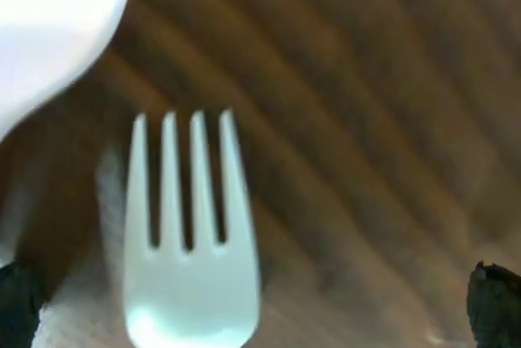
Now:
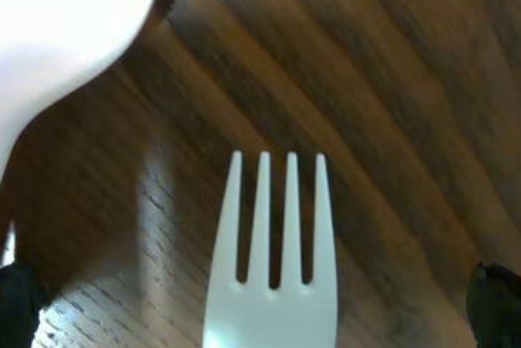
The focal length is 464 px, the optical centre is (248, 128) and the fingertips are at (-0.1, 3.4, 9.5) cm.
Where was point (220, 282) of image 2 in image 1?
[134, 251]
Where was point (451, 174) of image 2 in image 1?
[360, 121]
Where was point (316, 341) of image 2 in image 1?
[236, 302]
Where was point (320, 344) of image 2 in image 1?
[241, 305]
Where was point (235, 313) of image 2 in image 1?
[154, 281]
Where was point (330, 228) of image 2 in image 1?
[241, 185]
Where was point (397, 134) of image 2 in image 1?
[300, 85]
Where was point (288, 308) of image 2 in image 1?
[205, 270]
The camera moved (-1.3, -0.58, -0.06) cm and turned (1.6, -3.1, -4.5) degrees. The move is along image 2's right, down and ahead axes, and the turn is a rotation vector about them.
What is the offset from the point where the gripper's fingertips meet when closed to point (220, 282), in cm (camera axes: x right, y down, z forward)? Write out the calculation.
Match in image 1: (134, 251)
Lens distortion: small
Corrected for the turn = (134, 251) rotated by (-1.6, 3.1, 4.5) degrees = (150, 255)
Disparity in x = 150 - 220 = -70 px
Pixels from centre = 150 - 248 = -98 px
Depth = (focal length * move right - pixels from centre * move ahead) / disparity = (464 * (-1.3) - (-98) * (-0.06)) / (-70) = (-603.2 - 5.88) / (-70) = -609.08 / (-70) = 8.7 cm
Right of the camera = (x - centre x) * depth / focal length = (220 - 248) * 8.7 / 464 = -0.5 cm
Down from the camera = (y - centre y) * depth / focal length = (282 - 128) * 8.7 / 464 = 2.9 cm
Offset = (right, down, depth) - fingertips = (-0.5, 2.9, 8.7) - (-0.1, 3.4, 9.5) = (-0.4, -0.5, -0.8) cm
Would closing now pinch that exact spot? yes
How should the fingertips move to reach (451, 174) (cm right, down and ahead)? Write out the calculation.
Match in image 1: (360, 121)
Lens distortion: small
Corrected for the turn = (360, 121) rotated by (-1.6, 3.1, 4.5) degrees = (387, 144)
Disparity in x = 387 - 451 = -64 px
Pixels from centre = 387 - 248 = 139 px
Depth = (focal length * move right - pixels from centre * move ahead) / disparity = (464 * (-1.3) - 139 * (-0.06)) / (-64) = (-603.2 - (-8.34)) / (-64) = -594.86 / (-64) = 9.3 cm
Right of the camera = (x - centre x) * depth / focal length = (451 - 248) * 9.3 / 464 = 4.1 cm
Down from the camera = (y - centre y) * depth / focal length = (174 - 128) * 9.3 / 464 = 0.9 cm
Offset = (right, down, depth) - fingertips = (4.1, 0.9, 9.3) - (-0.1, 3.4, 9.5) = (4.2, -2.5, -0.2) cm
Would closing now pinch that exact spot? no
